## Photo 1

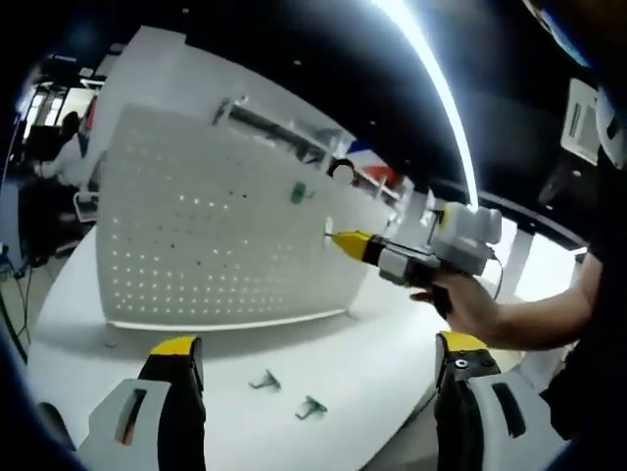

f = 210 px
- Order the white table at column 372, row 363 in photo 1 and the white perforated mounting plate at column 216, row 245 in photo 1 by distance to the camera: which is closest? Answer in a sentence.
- The white perforated mounting plate is nearer.
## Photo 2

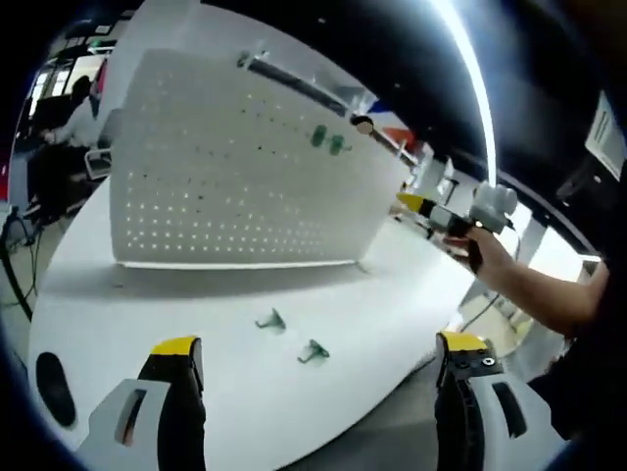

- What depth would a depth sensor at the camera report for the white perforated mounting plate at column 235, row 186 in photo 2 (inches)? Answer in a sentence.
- It's roughly 13 inches from the lens.
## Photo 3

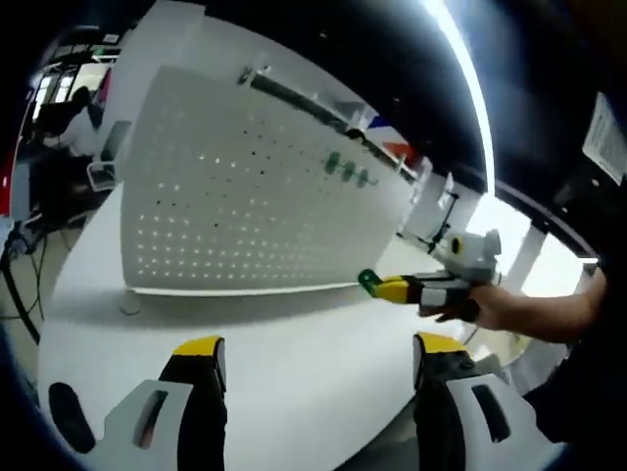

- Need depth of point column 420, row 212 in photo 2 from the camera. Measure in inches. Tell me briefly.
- 12 inches from the camera.
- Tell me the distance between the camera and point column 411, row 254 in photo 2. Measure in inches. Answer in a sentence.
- Point column 411, row 254 in photo 2 sits about 45 inches away.
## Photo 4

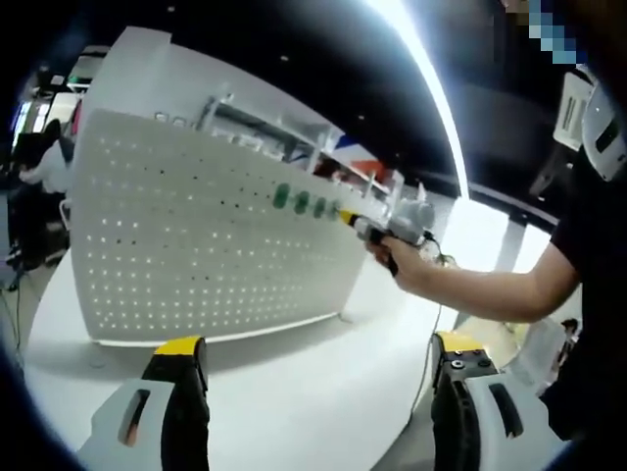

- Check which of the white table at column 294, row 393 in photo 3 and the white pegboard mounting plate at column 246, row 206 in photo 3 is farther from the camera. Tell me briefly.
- Probably the white pegboard mounting plate.
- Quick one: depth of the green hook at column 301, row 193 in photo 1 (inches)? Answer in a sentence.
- It's roughly 16 inches from the lens.
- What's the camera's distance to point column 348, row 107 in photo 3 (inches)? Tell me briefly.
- Somewhere near 107 inches.
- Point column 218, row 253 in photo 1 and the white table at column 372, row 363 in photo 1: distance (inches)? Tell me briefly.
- About 17 inches apart.
